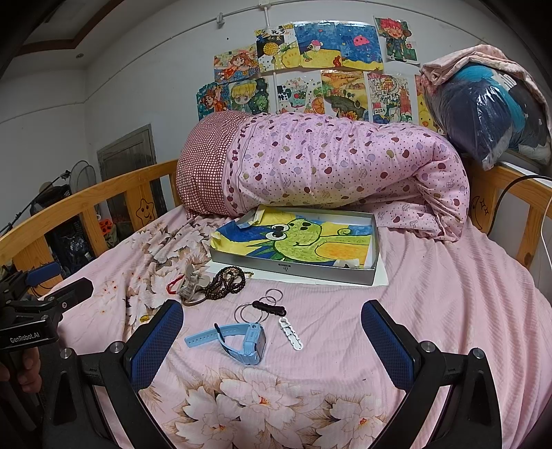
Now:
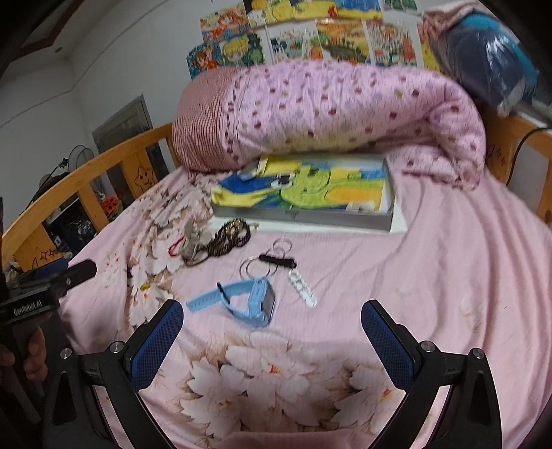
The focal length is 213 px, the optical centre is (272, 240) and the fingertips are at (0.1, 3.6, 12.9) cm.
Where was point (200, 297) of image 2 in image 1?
[197, 335]
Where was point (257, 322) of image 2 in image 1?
[250, 360]
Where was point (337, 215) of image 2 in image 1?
[325, 269]
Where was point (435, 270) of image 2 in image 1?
[411, 319]
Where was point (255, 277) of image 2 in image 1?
[249, 322]
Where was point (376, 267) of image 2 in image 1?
[357, 317]
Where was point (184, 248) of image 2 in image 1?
[183, 288]
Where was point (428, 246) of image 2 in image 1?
[406, 298]
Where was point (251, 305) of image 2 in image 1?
[245, 345]
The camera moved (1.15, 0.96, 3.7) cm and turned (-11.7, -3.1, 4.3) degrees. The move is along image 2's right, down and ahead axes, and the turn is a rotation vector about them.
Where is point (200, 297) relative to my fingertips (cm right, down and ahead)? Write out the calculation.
In image 1: (197, 335)
Lens distortion: too large to triangulate
Depth by eye ≈ 25.2 cm
Right of the camera ≈ -9.1 cm
Down from the camera ≈ 7.2 cm
Offset = (right, down, depth) − fingertips = (-9.1, 7.2, 25.2) − (0.1, 3.6, 12.9) = (-9.2, 3.6, 12.3) cm
Would closing now pinch that exact spot? no
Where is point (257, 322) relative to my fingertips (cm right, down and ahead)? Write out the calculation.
In image 1: (250, 360)
Lens distortion: too large to triangulate
Depth by eye ≈ 21.6 cm
Right of the camera ≈ -1.6 cm
Down from the camera ≈ 8.8 cm
Offset = (right, down, depth) − fingertips = (-1.6, 8.8, 21.6) − (0.1, 3.6, 12.9) = (-1.7, 5.2, 8.7) cm
Would closing now pinch that exact spot? no
